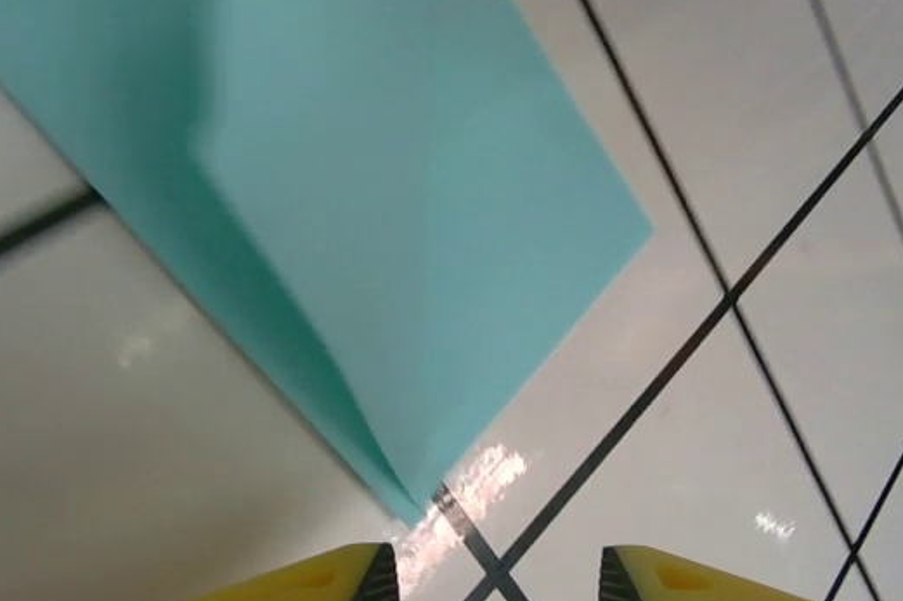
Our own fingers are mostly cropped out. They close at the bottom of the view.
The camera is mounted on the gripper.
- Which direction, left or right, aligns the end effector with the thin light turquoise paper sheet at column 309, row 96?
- With the gripper as reference, the thin light turquoise paper sheet at column 309, row 96 sits to the left.
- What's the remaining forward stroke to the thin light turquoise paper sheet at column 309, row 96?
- Ignoring sideways offset, the thin light turquoise paper sheet at column 309, row 96 is ahead of the fingertips along the gripper's axis by 0.060 meters.
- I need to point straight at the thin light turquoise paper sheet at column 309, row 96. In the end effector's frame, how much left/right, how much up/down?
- To line the gripper up with the thin light turquoise paper sheet at column 309, row 96 in its own frame, it should move 0.034 meters left and 0.055 meters up.
